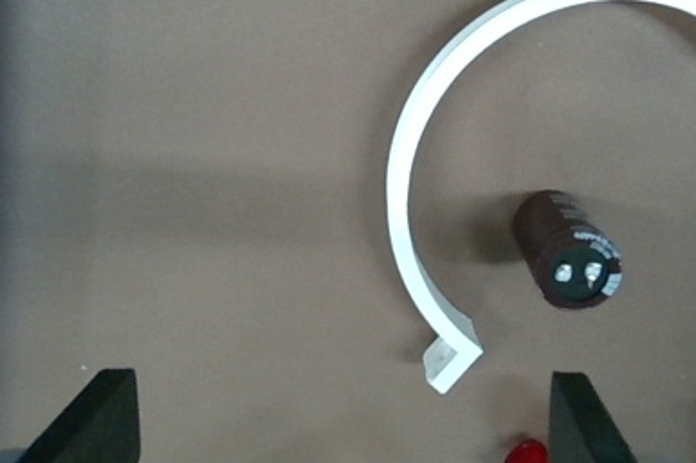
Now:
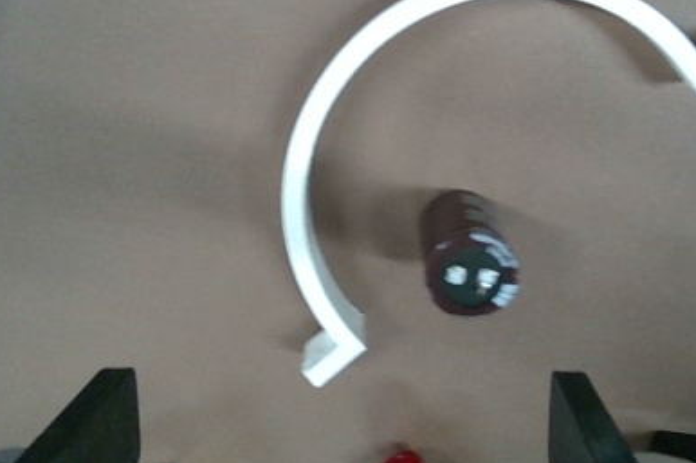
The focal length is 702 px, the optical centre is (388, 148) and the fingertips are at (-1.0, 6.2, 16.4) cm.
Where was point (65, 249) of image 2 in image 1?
[189, 297]
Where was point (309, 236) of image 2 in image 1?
[416, 256]
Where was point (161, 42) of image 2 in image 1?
[251, 98]
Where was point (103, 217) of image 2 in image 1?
[220, 264]
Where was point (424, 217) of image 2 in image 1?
[517, 220]
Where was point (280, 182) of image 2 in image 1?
[383, 212]
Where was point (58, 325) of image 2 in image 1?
[192, 366]
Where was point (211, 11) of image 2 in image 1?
[294, 63]
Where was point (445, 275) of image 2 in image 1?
[554, 274]
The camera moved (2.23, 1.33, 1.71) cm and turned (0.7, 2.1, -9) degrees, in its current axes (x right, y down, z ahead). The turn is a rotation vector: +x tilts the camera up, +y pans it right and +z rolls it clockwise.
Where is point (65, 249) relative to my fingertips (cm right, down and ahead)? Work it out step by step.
Match in image 1: (189, 297)
Lens distortion: small
Without the rotation = (189, 297) rotated by (-0.7, -2.1, 9) degrees = (139, 272)
Shift in x = 139 − 65 = 74 px
Pixels from centre = 139 − 388 = -249 px
Depth = (focal length × move right − pixels from centre × move ahead) ÷ shift = (702 × 2.23 − (-249) × 1.71) ÷ 74 = (1565.46 − (-425.79)) ÷ 74 = 1991.25 ÷ 74 = 26.9 cm
Right of the camera = (x − centre x) × depth ÷ focal length = (65 − 388) × 26.9 ÷ 702 = -12.4 cm
Down from the camera = (y − centre y) × depth ÷ focal length = (249 − 148) × 26.9 ÷ 702 = 3.9 cm
From the fingertips = (right, down, depth) − fingertips = (-12.4, 3.9, 26.9) − (-1.0, 6.2, 16.4) = (-11.4, -2.3, 10.5) cm
If I closed now, would that point be between the fingertips? no
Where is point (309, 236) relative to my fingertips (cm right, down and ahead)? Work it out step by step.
Match in image 1: (416, 256)
Lens distortion: small
Without the rotation = (416, 256) rotated by (-0.7, -2.1, 9) degrees = (372, 266)
Shift in x = 372 − 309 = 63 px
Pixels from centre = 372 − 388 = -16 px
Depth = (focal length × move right − pixels from centre × move ahead) ÷ shift = (702 × 2.23 − (-16) × 1.71) ÷ 63 = (1565.46 − (-27.36)) ÷ 63 = 1592.82 ÷ 63 = 25.3 cm
Right of the camera = (x − centre x) × depth ÷ focal length = (309 − 388) × 25.3 ÷ 702 = -2.8 cm
Down from the camera = (y − centre y) × depth ÷ focal length = (236 − 148) × 25.3 ÷ 702 = 3.2 cm
From the fingertips = (right, down, depth) − fingertips = (-2.8, 3.2, 25.3) − (-1.0, 6.2, 16.4) = (-1.8, -3.0, 8.9) cm
If I closed now, would that point be between the fingertips? no
